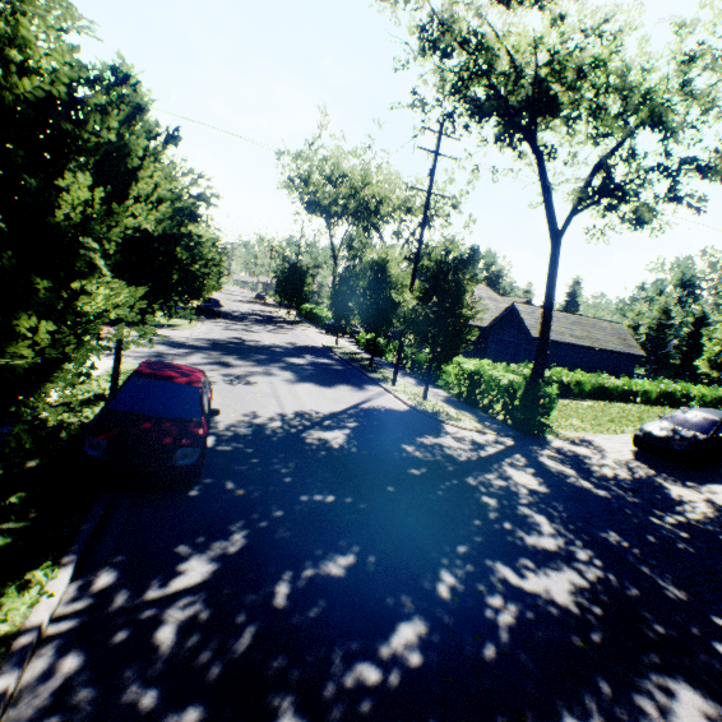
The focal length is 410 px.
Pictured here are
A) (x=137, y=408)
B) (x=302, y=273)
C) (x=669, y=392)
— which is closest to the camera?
(x=137, y=408)

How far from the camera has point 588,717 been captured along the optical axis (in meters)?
4.31

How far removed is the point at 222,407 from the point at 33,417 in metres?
7.80

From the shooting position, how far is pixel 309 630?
482cm

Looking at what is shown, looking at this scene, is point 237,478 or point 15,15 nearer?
point 15,15

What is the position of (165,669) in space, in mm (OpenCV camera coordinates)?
(-1911, 3002, 4113)

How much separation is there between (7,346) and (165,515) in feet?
12.7

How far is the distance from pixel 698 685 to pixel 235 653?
17.9 feet

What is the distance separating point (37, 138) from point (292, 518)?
20.1 feet

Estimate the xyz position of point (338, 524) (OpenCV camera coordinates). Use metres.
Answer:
(-0.38, 2.81, 7.11)

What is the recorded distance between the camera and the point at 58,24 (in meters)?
3.37

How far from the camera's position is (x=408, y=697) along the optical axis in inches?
166

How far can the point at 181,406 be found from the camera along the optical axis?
7.96m

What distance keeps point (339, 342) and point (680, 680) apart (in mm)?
30312

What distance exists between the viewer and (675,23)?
17675mm

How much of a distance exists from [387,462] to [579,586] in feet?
15.7

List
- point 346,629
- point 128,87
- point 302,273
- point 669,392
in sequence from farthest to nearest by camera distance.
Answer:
point 302,273, point 669,392, point 128,87, point 346,629

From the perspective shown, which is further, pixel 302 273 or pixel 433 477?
pixel 302 273

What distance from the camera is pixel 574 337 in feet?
98.8

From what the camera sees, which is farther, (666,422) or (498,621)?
(666,422)

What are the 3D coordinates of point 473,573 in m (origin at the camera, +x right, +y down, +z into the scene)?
(1.75, 3.28, 6.38)

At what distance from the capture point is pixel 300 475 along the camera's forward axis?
8740 mm

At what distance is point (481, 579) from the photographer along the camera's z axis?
6.26 m
